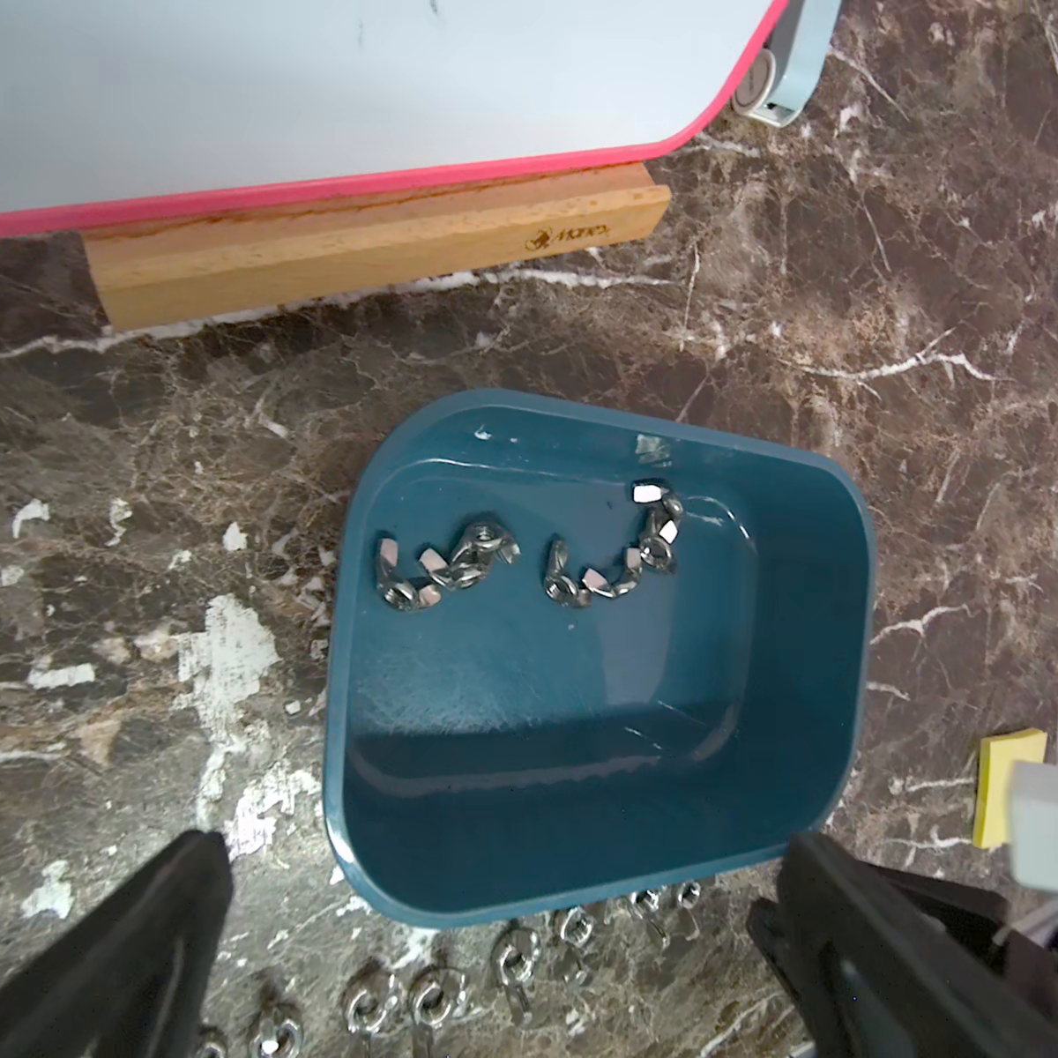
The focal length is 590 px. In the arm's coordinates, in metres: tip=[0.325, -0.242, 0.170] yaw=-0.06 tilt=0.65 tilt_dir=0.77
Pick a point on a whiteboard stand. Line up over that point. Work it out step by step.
Whiteboard stand: pixel (371, 251)
Where the gripper would land: (323, 662)
Error right in the image ≈ 0.003 m
Error up in the image ≈ 0.128 m
Image right, in the arm's axes = (cos(yaw), sin(yaw)) = (cos(-0.06), sin(-0.06)) = (0.998, -0.060)
Image up, in the arm's axes = (-sin(yaw), cos(yaw)) = (0.060, 0.998)
Move = error right * image right + error up * image up = 0.003 * (0.998, -0.060) + 0.128 * (0.060, 0.998) = (0.011, 0.128) m
Target = tip + move = (0.325, -0.242) + (0.011, 0.128) = (0.336, -0.114) m
Length of the move = sqrt(0.011^2 + 0.128^2) = 0.128 m
Lined up before the move (within 0.02 m)? 0.128 >= 0.02, so no
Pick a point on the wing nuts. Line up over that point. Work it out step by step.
Wing nuts: pixel (450, 567)
Where the gripper would land: (323, 662)
Error right in the image ≈ 0.049 m
Error up in the image ≈ 0.035 m
Image right, in the arm's axes = (cos(yaw), sin(yaw)) = (cos(-0.06), sin(-0.06)) = (0.998, -0.060)
Image up, in the arm's axes = (-sin(yaw), cos(yaw)) = (0.060, 0.998)
Move = error right * image right + error up * image up = 0.049 * (0.998, -0.060) + 0.035 * (0.060, 0.998) = (0.051, 0.032) m
Target = tip + move = (0.325, -0.242) + (0.051, 0.032) = (0.376, -0.210) m
Length of the move = sqrt(0.051^2 + 0.032^2) = 0.060 m
Lined up before the move (within 0.02 m)? 0.060 >= 0.02, so no
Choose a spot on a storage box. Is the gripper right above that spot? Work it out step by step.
Storage box: pixel (592, 733)
Where the gripper would land: (323, 662)
Error right in the image ≈ 0.126 m
Error up in the image ≈ -0.045 m
Image right, in the arm's axes = (cos(yaw), sin(yaw)) = (cos(-0.06), sin(-0.06)) = (0.998, -0.060)
Image up, in the arm's axes = (-sin(yaw), cos(yaw)) = (0.060, 0.998)
Move = error right * image right + error up * image up = 0.126 * (0.998, -0.060) + (-0.045) * (0.060, 0.998) = (0.123, -0.052) m
Target = tip + move = (0.325, -0.242) + (0.123, -0.052) = (0.448, -0.294) m
Length of the move = sqrt(0.123^2 + (-0.052)^2) = 0.134 m
Lined up (within 0.02 m)? 0.134 >= 0.02, so no
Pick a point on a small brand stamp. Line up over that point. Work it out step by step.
Small brand stamp: pixel (569, 234)
Where the gripper would land: (323, 662)
Error right in the image ≈ 0.075 m
Error up in the image ≈ 0.149 m
Image right, in the arm's axes = (cos(yaw), sin(yaw)) = (cos(-0.06), sin(-0.06)) = (0.998, -0.060)
Image up, in the arm's axes = (-sin(yaw), cos(yaw)) = (0.060, 0.998)
Move = error right * image right + error up * image up = 0.075 * (0.998, -0.060) + 0.149 * (0.060, 0.998) = (0.084, 0.144) m
Target = tip + move = (0.325, -0.242) + (0.084, 0.144) = (0.409, -0.098) m
Length of the move = sqrt(0.084^2 + 0.144^2) = 0.167 m
Lined up before the move (within 0.02 m)? 0.167 >= 0.02, so no
